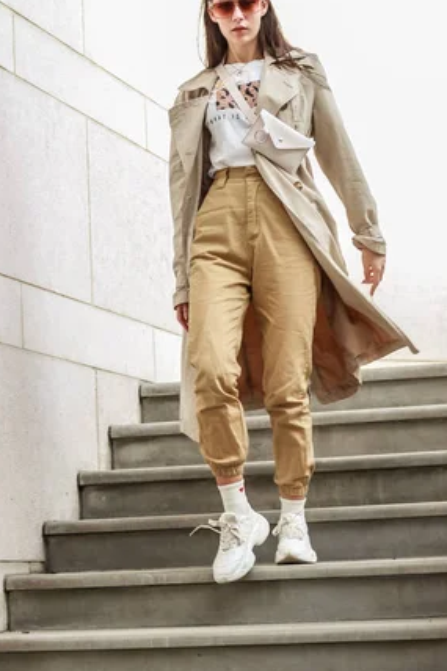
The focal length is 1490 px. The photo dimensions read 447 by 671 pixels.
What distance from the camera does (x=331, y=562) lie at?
14.9 feet

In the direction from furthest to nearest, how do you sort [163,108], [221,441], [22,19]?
[163,108] → [22,19] → [221,441]

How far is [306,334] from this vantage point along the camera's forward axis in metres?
4.51

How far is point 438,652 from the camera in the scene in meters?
4.05

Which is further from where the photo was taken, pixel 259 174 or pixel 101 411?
pixel 101 411

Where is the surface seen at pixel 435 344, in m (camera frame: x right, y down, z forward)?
(1.10, 0.04, 7.71)

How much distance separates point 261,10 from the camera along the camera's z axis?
4.67 metres

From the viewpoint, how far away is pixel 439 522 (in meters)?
4.60

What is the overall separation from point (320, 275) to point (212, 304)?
41 centimetres

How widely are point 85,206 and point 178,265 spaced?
1.12 m

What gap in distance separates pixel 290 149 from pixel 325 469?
42.8 inches

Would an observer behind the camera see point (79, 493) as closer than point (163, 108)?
Yes

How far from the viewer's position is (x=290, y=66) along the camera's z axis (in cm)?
473

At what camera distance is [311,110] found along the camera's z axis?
15.6 feet

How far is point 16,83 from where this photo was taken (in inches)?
206

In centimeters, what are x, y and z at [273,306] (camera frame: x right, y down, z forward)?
(15, -9, 453)

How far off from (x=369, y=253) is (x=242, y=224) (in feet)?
1.36

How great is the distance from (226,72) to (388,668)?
1.93m

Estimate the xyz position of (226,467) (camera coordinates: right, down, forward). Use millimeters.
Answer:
(9, 395, 4423)

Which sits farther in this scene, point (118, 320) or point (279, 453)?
point (118, 320)

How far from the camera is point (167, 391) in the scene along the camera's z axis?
596cm

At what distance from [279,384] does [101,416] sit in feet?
4.37

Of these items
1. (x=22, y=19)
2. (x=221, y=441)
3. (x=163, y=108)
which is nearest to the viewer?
(x=221, y=441)
